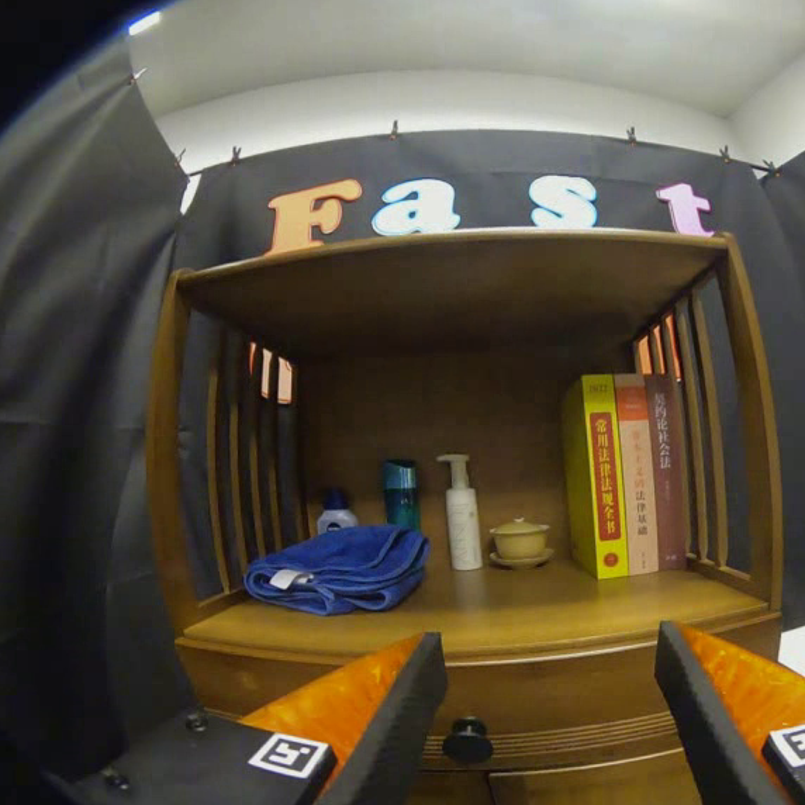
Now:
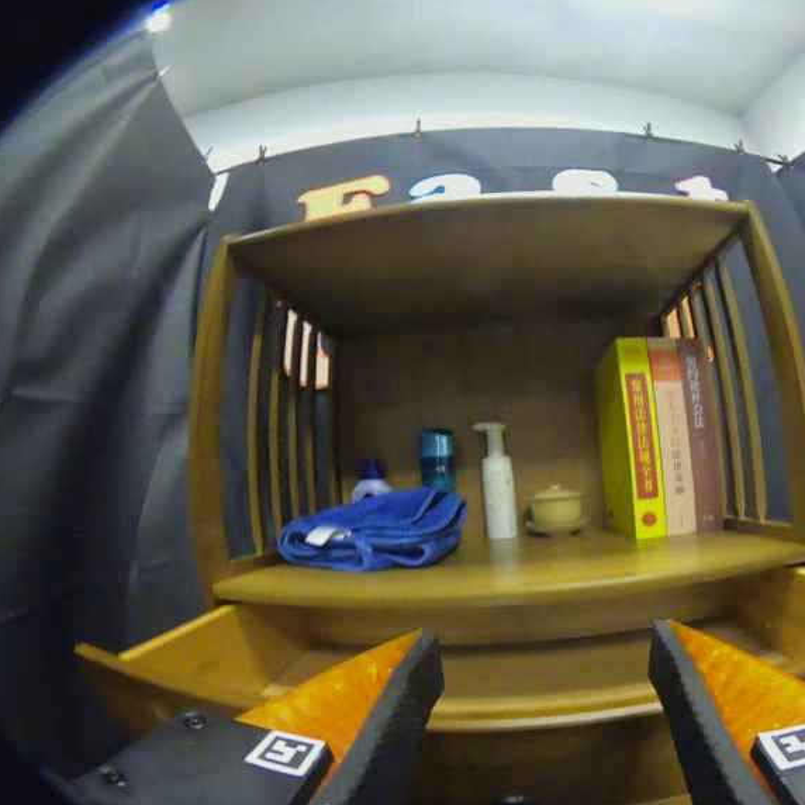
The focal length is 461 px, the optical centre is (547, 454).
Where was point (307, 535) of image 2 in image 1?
[271, 577]
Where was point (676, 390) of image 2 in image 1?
[642, 430]
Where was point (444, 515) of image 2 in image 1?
[405, 557]
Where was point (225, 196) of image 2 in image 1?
[197, 198]
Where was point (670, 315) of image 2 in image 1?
[641, 343]
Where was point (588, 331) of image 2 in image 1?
[558, 357]
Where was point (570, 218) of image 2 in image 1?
[542, 254]
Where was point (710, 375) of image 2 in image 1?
[677, 411]
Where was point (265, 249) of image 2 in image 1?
[224, 283]
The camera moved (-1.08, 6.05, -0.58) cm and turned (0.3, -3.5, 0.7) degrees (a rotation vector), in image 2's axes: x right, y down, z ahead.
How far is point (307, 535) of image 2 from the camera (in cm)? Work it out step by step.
Same point in image 1: (271, 577)
Lens distortion: too large to triangulate
Depth ≈ 44.6 cm
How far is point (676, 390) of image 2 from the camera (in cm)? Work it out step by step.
Same point in image 1: (642, 430)
Lens distortion: too large to triangulate
Depth ≈ 58.3 cm
